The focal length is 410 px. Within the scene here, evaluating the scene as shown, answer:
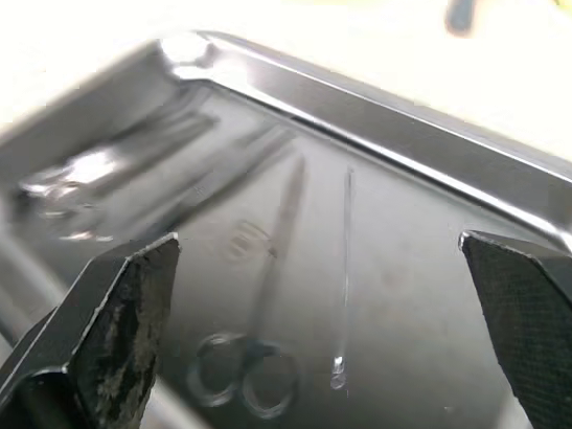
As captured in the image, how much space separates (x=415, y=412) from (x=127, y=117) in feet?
0.79

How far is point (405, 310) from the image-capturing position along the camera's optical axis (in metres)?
0.17

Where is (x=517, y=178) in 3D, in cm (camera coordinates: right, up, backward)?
(11.3, 1.8, -20.2)

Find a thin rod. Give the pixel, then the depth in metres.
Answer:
[346,265], 0.192 metres

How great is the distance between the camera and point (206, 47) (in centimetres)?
29.5

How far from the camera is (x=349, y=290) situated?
183 millimetres

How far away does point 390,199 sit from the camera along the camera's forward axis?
0.710 ft

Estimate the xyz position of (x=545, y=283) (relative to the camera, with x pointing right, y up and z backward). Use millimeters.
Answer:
(43, -11, -69)

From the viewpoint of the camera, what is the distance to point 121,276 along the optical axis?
0.07 metres

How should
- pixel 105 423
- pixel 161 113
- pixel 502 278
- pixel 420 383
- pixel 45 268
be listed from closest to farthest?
pixel 105 423
pixel 502 278
pixel 420 383
pixel 45 268
pixel 161 113

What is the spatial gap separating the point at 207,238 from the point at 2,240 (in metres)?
0.11

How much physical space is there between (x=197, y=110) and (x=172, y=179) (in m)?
0.06

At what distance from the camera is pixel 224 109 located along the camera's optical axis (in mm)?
278

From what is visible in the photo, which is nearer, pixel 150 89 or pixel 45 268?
pixel 45 268

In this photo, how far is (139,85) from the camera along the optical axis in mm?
283

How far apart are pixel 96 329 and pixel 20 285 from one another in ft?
0.54

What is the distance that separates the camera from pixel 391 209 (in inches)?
8.36

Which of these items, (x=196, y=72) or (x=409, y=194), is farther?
(x=196, y=72)
